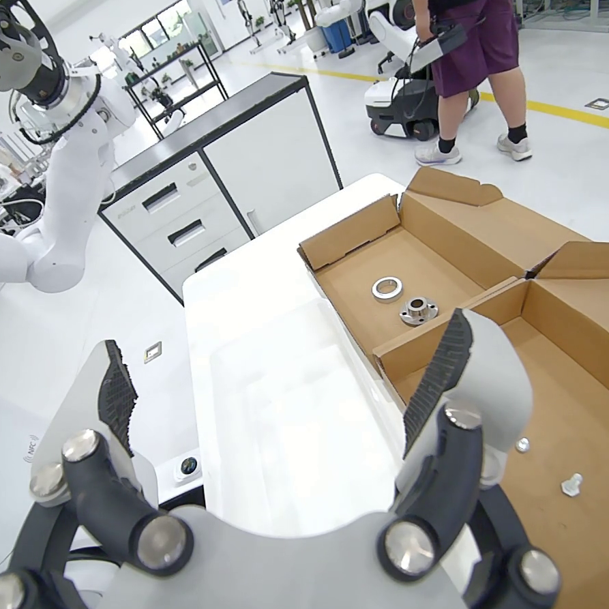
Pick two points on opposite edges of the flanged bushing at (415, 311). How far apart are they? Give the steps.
Actual size: about 5.7 cm
Endpoints: (401, 320), (434, 302)
Size in pixels = sqrt((434 - 401)^2 + (320 - 302)^2) = 38 px
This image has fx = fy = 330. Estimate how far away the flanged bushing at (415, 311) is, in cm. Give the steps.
Distance from the camera = focal length * actual size / size in pixels = 330 * 5.7 / 38 = 49.5 cm
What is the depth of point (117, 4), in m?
4.396
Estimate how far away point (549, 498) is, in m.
0.303
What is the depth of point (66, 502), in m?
0.073
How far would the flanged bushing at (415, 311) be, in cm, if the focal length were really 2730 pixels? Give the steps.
Distance from the camera = focal length * actual size / size in pixels = 2730 * 5.7 / 38 = 409.5 cm
